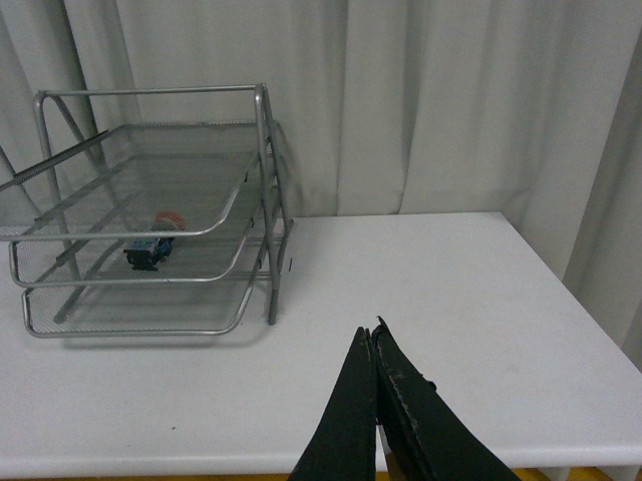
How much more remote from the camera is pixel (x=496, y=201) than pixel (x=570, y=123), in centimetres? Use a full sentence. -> The offset in depth of pixel (x=496, y=201) relative to pixel (x=570, y=123) is 11.1 centimeters.
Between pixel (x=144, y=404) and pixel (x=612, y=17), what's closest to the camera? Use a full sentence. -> Of pixel (x=612, y=17) and pixel (x=144, y=404), the one nearer the lens is pixel (x=144, y=404).
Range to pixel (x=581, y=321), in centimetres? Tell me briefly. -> The scene depth at pixel (x=581, y=321) is 48.3 centimeters.
